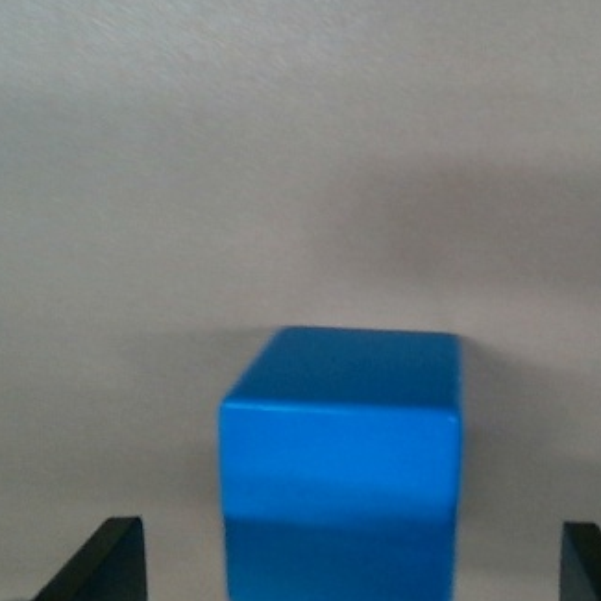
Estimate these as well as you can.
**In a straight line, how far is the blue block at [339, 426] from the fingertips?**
roughly 3.9 cm

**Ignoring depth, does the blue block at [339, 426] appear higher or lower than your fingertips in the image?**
higher

